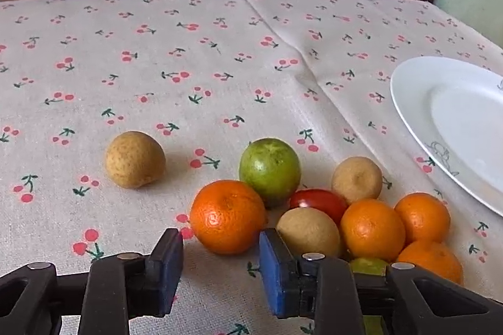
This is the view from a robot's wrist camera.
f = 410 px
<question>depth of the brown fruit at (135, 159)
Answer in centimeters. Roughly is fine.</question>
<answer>18 centimeters.</answer>
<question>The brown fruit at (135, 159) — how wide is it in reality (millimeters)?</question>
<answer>28 millimeters.</answer>
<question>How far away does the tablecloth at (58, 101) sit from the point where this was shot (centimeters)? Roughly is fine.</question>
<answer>23 centimeters.</answer>
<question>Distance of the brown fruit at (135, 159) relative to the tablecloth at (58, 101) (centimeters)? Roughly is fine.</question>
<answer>9 centimeters.</answer>
